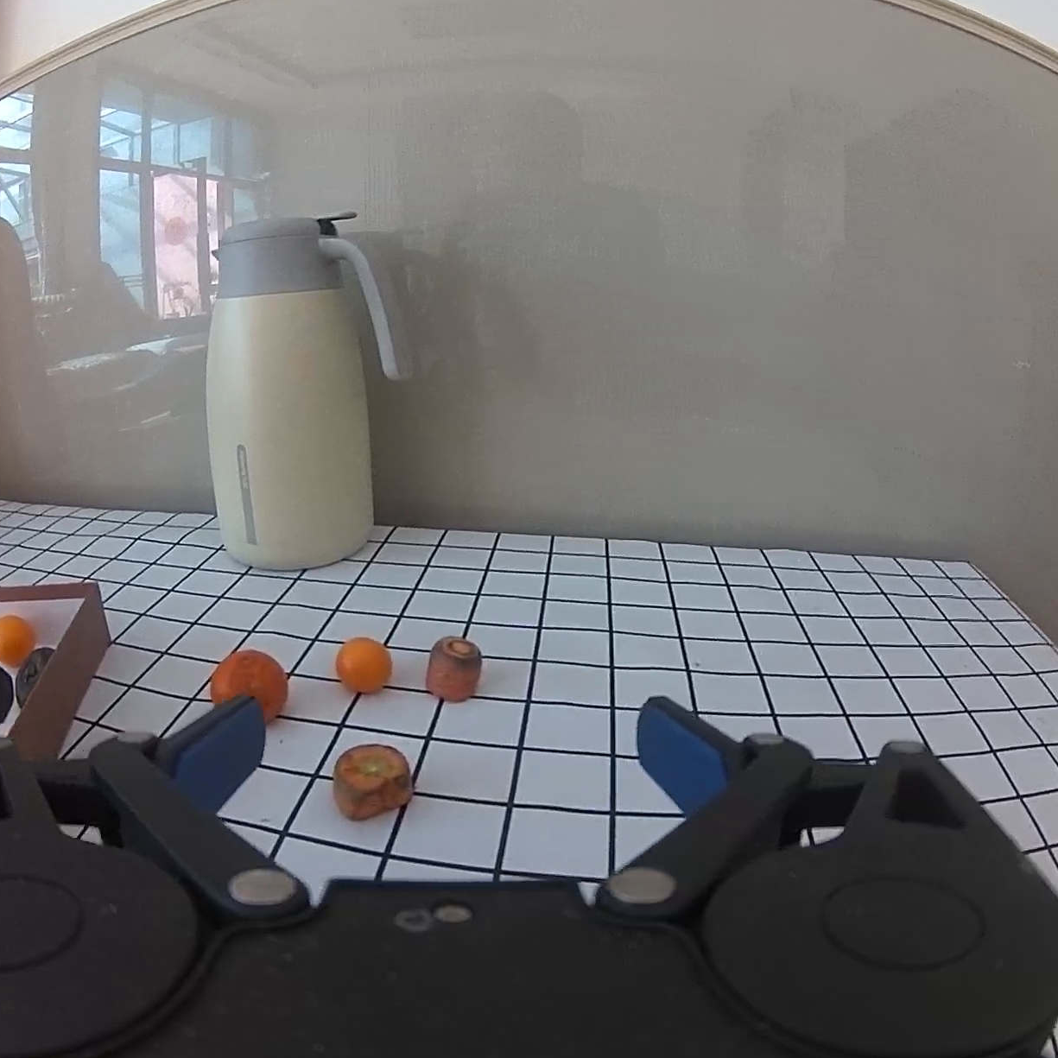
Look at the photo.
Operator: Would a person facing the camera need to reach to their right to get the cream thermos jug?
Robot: yes
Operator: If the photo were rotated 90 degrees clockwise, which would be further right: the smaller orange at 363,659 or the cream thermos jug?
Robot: the cream thermos jug
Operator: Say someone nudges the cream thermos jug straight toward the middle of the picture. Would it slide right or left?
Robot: right
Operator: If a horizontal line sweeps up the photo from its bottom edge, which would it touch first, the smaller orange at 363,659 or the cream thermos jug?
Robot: the smaller orange
